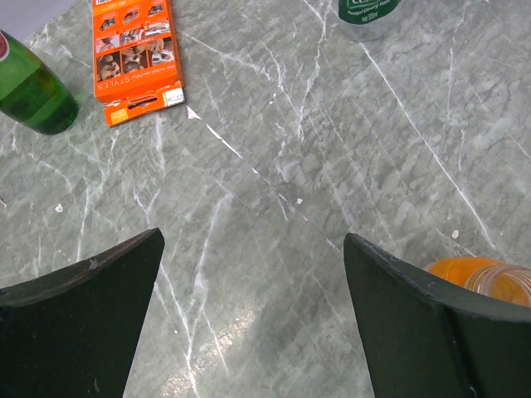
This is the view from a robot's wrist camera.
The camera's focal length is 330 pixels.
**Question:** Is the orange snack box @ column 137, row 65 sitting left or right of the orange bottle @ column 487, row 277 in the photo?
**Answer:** left

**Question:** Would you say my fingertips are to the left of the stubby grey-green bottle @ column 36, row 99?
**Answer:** no

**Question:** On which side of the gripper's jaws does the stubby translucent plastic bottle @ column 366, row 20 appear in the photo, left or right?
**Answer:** right

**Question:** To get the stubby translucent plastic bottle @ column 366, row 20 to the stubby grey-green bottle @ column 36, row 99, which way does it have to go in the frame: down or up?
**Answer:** down

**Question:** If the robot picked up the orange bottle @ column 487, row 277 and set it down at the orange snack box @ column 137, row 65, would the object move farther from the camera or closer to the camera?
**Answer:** farther

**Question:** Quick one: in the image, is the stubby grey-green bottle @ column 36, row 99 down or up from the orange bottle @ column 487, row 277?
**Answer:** up

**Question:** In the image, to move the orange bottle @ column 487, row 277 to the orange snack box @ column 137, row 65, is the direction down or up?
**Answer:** up

